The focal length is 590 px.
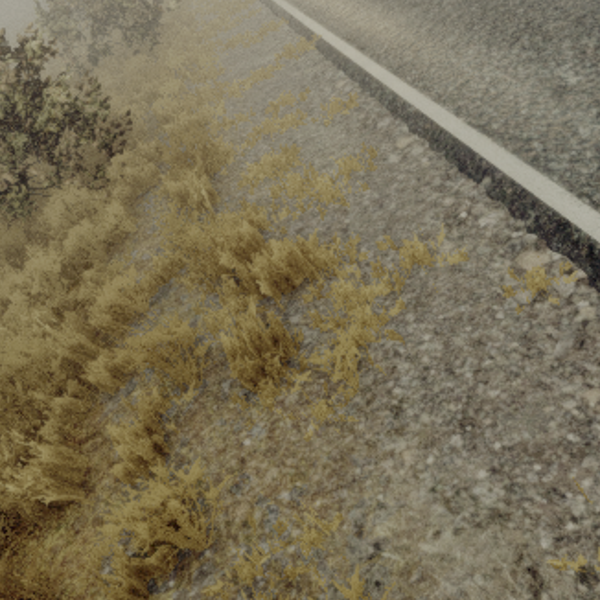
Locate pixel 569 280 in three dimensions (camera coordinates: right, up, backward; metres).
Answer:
(1.66, 0.15, -3.72)

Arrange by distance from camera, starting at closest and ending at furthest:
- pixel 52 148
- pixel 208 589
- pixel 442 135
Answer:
1. pixel 208 589
2. pixel 442 135
3. pixel 52 148

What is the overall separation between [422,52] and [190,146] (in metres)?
3.12

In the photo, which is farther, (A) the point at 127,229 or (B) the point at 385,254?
(A) the point at 127,229

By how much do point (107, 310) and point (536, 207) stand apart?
377cm

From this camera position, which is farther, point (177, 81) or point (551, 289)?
point (177, 81)

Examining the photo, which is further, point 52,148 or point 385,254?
point 52,148

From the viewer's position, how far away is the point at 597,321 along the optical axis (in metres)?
3.50

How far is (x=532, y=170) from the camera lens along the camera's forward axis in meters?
4.49

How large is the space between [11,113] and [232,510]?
6.28 m

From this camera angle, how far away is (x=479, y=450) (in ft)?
10.7

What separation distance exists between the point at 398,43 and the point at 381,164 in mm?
2827

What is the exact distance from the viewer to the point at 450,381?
363cm

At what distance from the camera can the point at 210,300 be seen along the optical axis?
5080mm

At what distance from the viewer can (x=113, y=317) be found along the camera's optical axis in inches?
213

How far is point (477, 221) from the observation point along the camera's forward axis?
179 inches

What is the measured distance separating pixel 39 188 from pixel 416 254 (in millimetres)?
6354

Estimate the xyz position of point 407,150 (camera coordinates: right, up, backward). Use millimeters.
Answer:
(1073, 1525, -5745)

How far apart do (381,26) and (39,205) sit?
19.2 feet

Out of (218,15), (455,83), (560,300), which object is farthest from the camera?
(218,15)

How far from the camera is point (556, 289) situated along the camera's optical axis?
3.78m

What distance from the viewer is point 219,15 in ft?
48.4

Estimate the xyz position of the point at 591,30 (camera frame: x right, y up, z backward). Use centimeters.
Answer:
(291, 270, -557)
